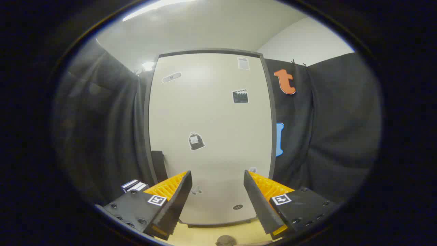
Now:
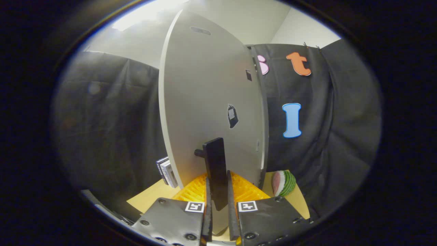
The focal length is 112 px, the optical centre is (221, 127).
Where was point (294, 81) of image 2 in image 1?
[279, 100]
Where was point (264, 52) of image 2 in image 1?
hidden
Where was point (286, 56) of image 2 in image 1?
[274, 73]
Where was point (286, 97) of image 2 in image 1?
hidden
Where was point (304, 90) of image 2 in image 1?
[288, 109]
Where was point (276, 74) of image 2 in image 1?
hidden
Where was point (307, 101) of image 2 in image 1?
[290, 120]
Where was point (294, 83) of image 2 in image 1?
[279, 102]
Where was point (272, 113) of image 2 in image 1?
hidden
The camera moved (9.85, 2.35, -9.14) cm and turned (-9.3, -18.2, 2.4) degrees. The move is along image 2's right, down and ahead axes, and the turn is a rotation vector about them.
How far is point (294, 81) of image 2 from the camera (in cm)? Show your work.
Same point in image 1: (279, 100)
Lens distortion: too large to triangulate
Depth by eye ≈ 60.5 cm
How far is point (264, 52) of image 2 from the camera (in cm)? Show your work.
Same point in image 1: hidden, so can't triangulate
Depth by eye ≈ 62.3 cm
